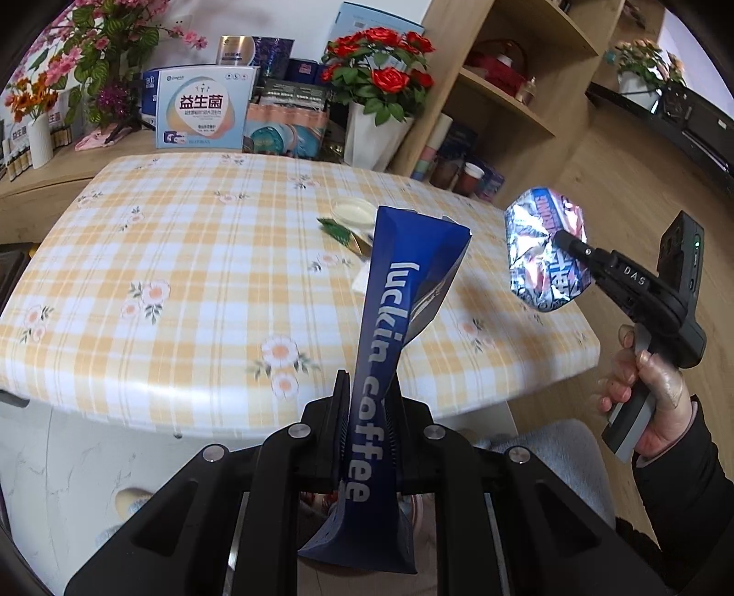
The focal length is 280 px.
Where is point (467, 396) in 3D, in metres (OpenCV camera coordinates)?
(0.130, 0.117, 0.330)

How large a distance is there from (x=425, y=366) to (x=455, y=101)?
3.234ft

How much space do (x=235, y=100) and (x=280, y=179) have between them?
296 millimetres

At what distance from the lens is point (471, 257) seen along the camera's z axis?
53.8cm

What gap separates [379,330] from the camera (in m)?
0.09

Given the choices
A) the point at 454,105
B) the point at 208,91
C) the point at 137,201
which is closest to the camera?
the point at 137,201

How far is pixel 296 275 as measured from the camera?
0.35 m

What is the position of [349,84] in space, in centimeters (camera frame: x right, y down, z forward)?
(-3.7, -51.7, 51.2)

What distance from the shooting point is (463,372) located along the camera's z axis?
339 mm

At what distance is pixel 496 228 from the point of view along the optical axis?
2.319 ft

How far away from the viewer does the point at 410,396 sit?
301 mm

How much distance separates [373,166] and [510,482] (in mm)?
763

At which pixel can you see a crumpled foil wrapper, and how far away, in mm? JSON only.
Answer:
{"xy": [542, 257], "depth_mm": 229}

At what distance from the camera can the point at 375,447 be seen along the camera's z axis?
8.0cm

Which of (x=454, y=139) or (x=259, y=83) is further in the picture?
(x=454, y=139)

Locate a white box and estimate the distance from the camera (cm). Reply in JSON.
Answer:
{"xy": [204, 108], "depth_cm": 49.7}

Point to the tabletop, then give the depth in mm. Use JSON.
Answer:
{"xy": [184, 275], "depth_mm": 295}

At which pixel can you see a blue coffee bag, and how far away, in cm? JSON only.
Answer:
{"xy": [399, 321], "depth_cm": 8.9}

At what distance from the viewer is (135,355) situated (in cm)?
21.4

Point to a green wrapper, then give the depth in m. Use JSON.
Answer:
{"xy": [337, 229], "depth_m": 0.416}

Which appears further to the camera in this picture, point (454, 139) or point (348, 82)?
point (454, 139)

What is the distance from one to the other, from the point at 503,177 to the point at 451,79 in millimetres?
478

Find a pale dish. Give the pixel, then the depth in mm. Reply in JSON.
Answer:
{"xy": [353, 213], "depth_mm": 495}
